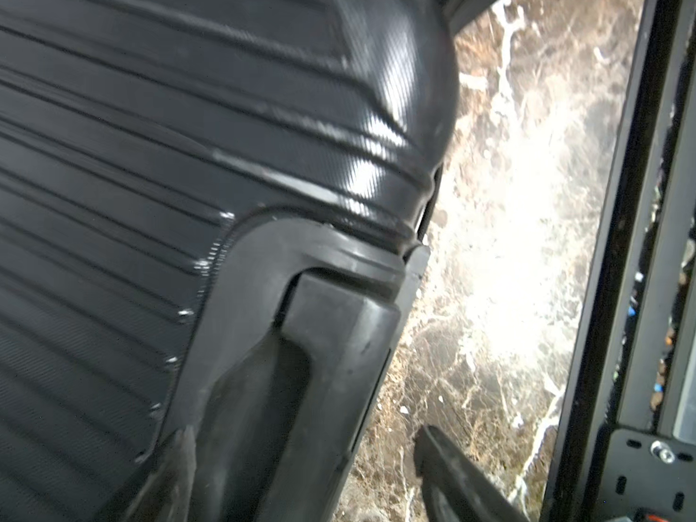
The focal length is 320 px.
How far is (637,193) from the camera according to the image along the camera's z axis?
1.029 ft

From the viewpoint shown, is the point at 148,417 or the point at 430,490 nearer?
the point at 430,490

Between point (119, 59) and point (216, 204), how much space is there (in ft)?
0.208

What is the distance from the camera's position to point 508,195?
319 mm

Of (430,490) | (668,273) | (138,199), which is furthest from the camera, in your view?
(668,273)

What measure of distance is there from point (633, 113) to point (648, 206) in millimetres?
76

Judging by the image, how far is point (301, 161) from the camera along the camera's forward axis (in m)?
0.106

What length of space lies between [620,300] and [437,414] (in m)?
0.185

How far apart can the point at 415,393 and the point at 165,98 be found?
12.26 inches

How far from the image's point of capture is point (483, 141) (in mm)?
320

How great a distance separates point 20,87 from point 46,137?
2.4 cm

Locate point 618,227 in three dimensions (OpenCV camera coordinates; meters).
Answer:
(0.232, -0.027, 0.315)

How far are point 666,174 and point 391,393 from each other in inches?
11.83

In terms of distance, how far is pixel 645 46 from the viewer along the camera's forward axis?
312 millimetres

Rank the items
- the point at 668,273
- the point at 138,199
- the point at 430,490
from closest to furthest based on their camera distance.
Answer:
the point at 430,490
the point at 138,199
the point at 668,273

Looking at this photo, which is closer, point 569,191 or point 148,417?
point 148,417

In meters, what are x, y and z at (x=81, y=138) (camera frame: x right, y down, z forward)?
(-0.106, -0.046, 0.112)

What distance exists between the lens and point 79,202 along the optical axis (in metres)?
0.115

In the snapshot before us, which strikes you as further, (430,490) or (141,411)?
(141,411)

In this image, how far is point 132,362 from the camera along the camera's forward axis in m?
0.120

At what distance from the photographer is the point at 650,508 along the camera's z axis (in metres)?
0.298

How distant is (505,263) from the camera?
320mm

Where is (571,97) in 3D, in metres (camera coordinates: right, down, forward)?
(0.195, -0.136, 0.315)
